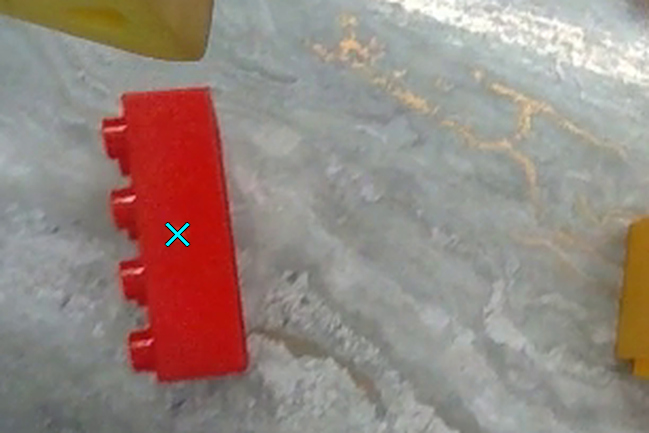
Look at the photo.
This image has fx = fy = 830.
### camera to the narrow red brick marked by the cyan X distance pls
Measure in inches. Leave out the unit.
7.0

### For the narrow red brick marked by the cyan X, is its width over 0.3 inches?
yes

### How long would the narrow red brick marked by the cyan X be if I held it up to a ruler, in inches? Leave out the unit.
2.5

